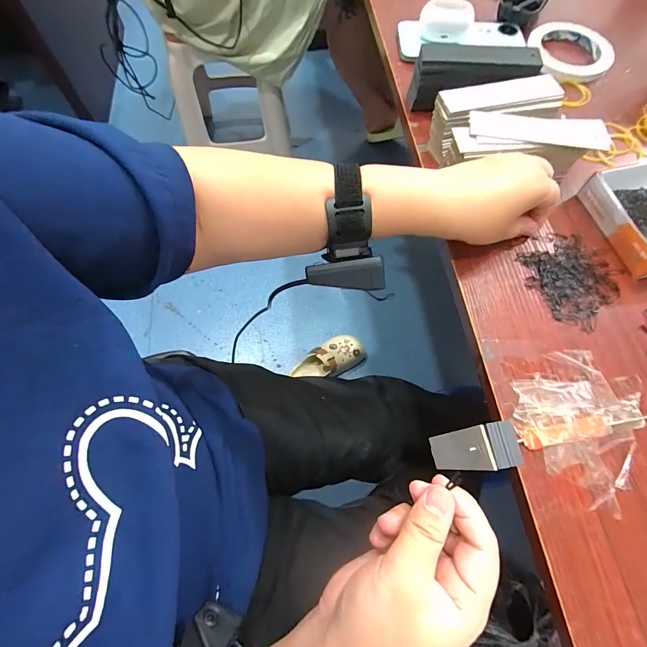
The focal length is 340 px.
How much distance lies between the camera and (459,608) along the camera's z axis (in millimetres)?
173

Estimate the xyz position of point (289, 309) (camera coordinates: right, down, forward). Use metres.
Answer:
(-0.112, -0.045, 1.107)

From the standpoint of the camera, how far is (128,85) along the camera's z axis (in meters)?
1.058

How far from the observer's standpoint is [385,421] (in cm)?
55.4

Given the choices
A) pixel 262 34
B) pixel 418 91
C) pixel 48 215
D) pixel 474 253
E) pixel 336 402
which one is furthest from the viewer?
pixel 262 34

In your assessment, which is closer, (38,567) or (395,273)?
(38,567)

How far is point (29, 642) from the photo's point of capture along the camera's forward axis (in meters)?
0.136

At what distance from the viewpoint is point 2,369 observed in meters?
0.155

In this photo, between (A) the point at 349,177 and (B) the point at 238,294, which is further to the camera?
(B) the point at 238,294

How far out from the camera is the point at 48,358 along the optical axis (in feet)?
0.555

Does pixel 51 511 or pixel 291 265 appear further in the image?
pixel 291 265

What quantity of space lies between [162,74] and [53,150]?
1.128 m

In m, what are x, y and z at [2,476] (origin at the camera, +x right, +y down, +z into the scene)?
(-0.148, 0.070, 0.152)

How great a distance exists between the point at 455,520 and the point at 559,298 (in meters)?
0.230

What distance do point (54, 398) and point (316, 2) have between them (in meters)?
1.100

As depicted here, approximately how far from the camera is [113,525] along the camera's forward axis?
0.182 m

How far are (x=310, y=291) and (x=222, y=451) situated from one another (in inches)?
32.19

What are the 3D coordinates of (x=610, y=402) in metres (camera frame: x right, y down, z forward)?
(0.228, 0.063, 0.274)

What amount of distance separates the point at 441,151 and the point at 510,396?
0.265 m

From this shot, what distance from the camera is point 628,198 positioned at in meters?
0.364

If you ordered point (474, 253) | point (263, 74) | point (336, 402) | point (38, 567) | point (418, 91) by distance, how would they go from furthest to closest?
point (263, 74), point (336, 402), point (418, 91), point (474, 253), point (38, 567)

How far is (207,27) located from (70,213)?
0.984 m

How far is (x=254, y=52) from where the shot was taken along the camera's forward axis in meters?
0.945
